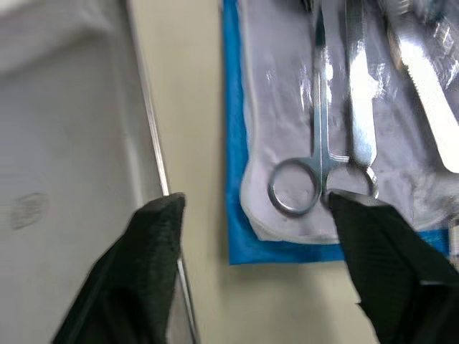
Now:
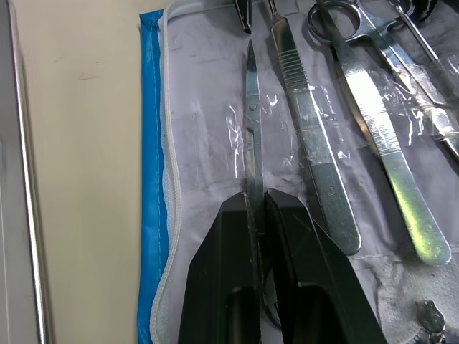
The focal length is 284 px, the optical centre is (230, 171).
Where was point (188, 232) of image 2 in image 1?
[263, 148]
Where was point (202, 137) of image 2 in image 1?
[275, 81]
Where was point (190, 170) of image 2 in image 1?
[264, 104]
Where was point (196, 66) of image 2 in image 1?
[270, 28]
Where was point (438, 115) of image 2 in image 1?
out of view
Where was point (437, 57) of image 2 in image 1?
out of view
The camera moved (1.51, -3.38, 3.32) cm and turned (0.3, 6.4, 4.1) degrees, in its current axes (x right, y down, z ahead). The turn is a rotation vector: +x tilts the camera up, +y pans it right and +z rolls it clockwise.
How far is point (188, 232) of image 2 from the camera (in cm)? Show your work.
Same point in image 1: (263, 148)
Lens distortion: small
Without the rotation = (263, 148) rotated by (-0.3, -6.4, -4.1) degrees = (229, 148)
Shift in y = 148 - 232 = -84 px
Pixels from centre = 148 - 171 = -23 px
Depth = (focal length · move down - pixels from centre · move ahead) / shift = (284 · (-3.38) - (-23) · 3.32) / (-84) = (-959.92 - (-76.36)) / (-84) = -883.56 / (-84) = 10.5 cm
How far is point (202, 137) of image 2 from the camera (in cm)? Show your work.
Same point in image 1: (275, 81)
Lens distortion: small
Without the rotation = (275, 81) rotated by (-0.3, -6.4, -4.1) degrees = (237, 82)
Shift in y = 82 - 137 = -55 px
Pixels from centre = 82 - 171 = -89 px
Depth = (focal length · move down - pixels from centre · move ahead) / shift = (284 · (-3.38) - (-89) · 3.32) / (-55) = (-959.92 - (-295.48)) / (-55) = -664.44 / (-55) = 12.1 cm
